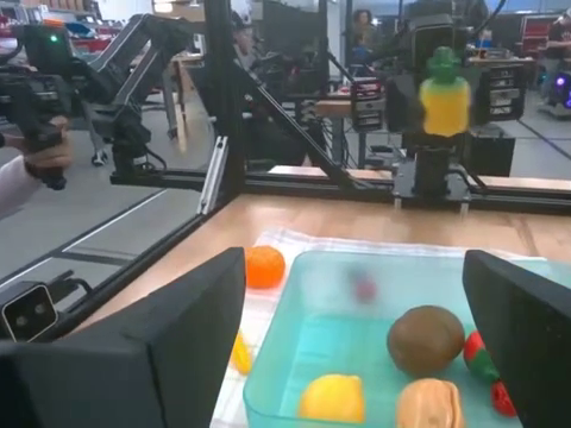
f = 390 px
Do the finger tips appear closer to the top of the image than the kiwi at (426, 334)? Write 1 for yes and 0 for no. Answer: 1
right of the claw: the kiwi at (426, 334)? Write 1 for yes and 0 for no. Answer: 1
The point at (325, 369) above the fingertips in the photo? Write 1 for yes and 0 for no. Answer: 0
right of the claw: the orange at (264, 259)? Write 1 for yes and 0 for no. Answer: 0
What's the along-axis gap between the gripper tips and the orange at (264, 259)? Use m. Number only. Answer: 0.285
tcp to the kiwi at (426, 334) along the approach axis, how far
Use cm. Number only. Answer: 15.1
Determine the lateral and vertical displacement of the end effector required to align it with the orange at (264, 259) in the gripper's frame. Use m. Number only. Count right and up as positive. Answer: -0.069, -0.144
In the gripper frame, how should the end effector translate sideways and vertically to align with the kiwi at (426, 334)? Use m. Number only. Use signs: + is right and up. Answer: 0.074, -0.139
